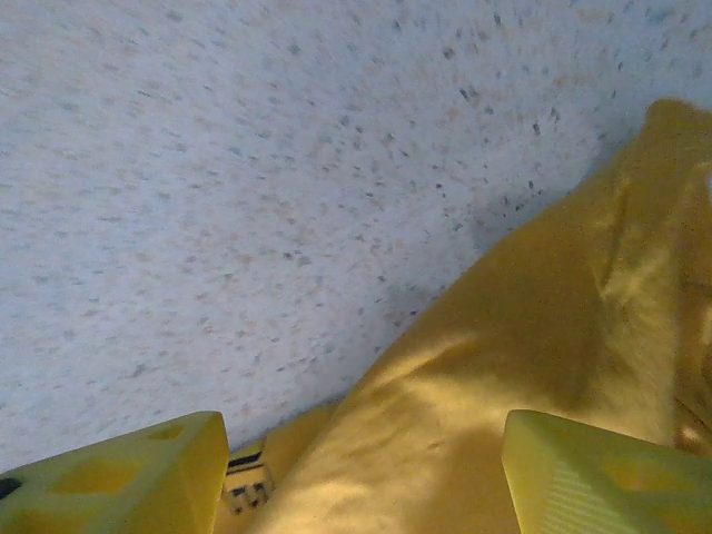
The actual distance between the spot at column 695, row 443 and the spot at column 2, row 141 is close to 313 millimeters.
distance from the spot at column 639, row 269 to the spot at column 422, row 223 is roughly 67 millimeters
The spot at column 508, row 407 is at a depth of 122 millimeters.
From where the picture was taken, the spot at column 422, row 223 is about 154 millimeters away.
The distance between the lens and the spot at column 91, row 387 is 214 millimeters.
